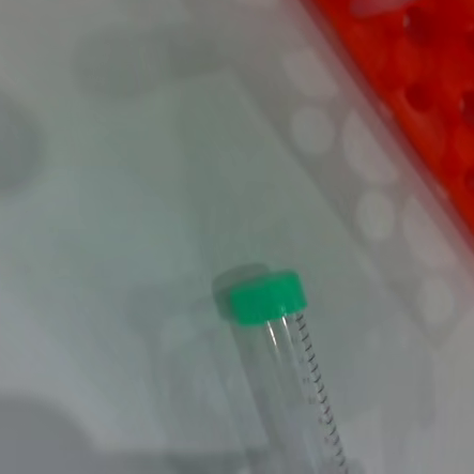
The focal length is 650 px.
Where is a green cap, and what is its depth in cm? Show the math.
Position in the image: (273, 296)
Opposite edges: (232, 310), (301, 287)
Apparent size = √((301 − 232)² + (310 − 287)²) = 73 px
Actual size ≈ 2.1 cm
Distance from the camera = focal length × actual size ÷ apparent size = 650 × 2.1 ÷ 73 = 18.7 cm
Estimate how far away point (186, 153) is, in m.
0.195
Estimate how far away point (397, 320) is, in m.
0.220
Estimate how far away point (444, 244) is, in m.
0.231
